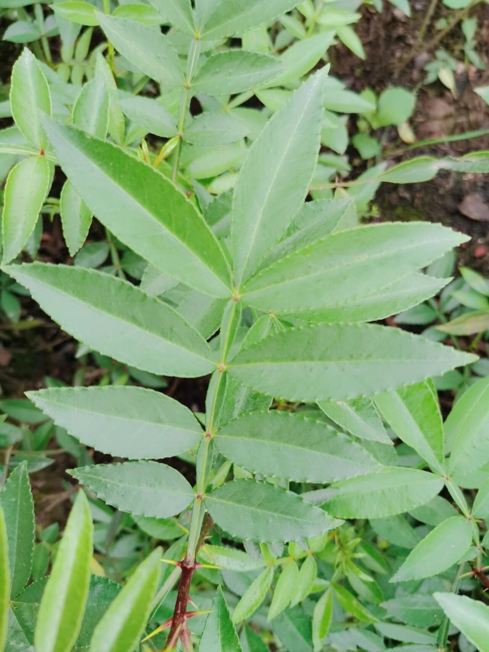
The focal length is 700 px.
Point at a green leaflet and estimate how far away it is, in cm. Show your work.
Pixel: (340, 361)
Endpoints: (229, 367), (471, 355)
Span in the image = sqrt((471 - 229)**2 + (367 - 355)**2) = 242 px
True span ~ 6.4 cm
Distance from the camera = focal length * true span / span in the image = 700 * 6.4 / 242 = 18.5 cm
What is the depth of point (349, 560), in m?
0.360
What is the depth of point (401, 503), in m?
0.272
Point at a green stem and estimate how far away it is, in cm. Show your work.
Pixel: (184, 99)
Endpoints: (174, 183), (195, 39)
Span in the image = sqrt((195 - 174)**2 + (183 - 39)**2) = 146 px
True span ~ 5.7 cm
Distance from the camera = focal length * true span / span in the image = 700 * 5.7 / 146 = 27.3 cm
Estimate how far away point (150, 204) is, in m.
0.189
